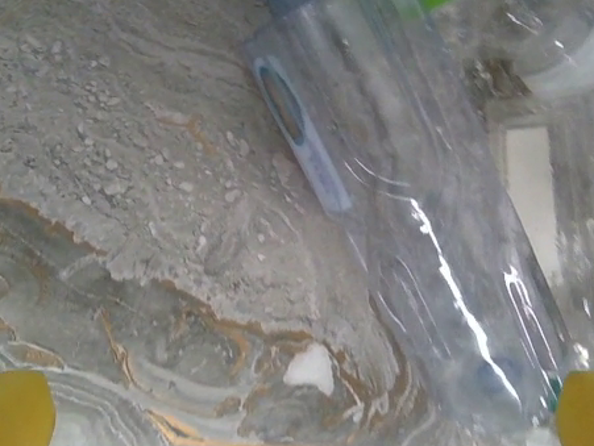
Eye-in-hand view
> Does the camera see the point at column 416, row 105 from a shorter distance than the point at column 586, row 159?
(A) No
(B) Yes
(B) Yes
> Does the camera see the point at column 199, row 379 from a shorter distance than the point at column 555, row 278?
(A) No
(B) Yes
(B) Yes
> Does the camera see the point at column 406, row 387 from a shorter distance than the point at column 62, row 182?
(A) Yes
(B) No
(B) No
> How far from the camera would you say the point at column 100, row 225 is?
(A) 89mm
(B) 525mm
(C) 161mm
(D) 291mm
(C) 161mm
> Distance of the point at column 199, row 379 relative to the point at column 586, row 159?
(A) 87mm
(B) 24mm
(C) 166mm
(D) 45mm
(C) 166mm
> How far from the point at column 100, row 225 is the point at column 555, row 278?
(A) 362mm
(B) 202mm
(B) 202mm
